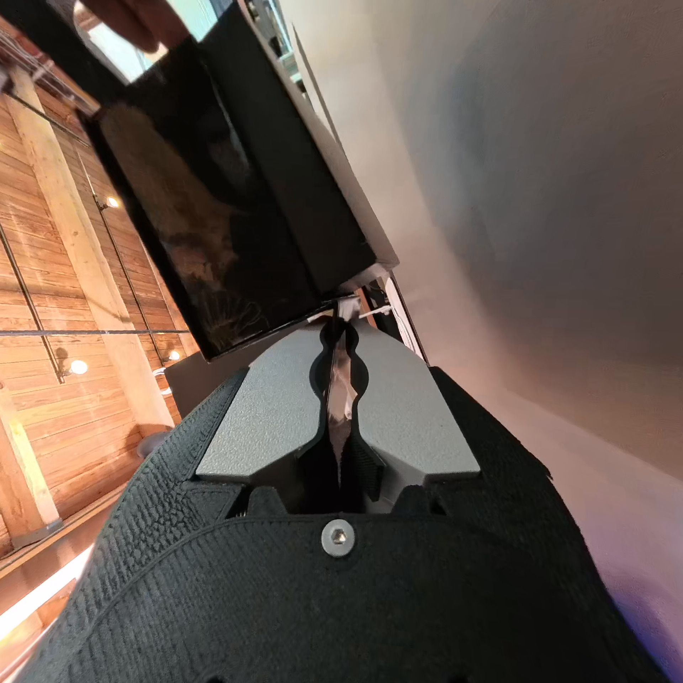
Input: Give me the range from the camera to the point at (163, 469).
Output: 65 millimeters.
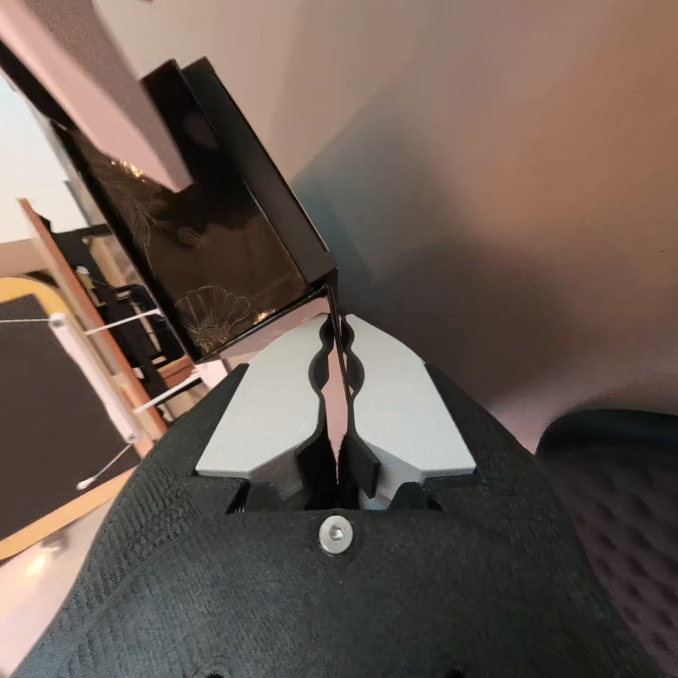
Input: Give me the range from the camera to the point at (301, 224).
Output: 113 millimeters.
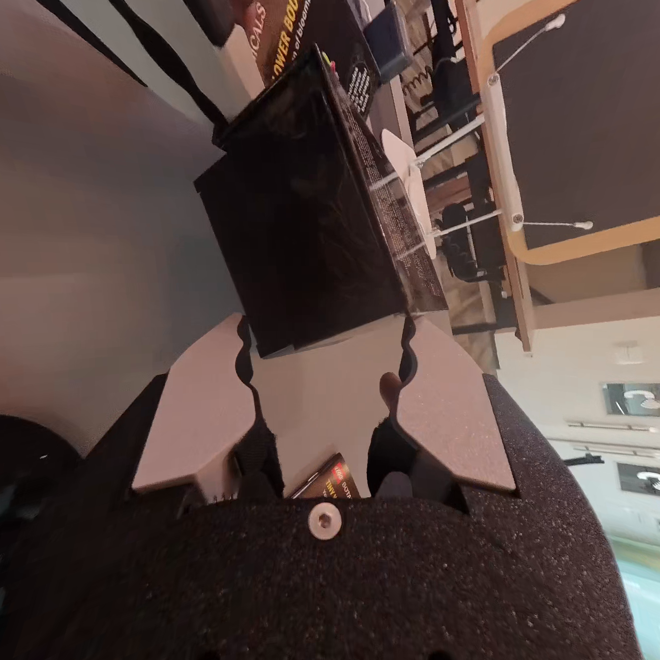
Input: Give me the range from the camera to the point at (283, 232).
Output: 122 millimeters.
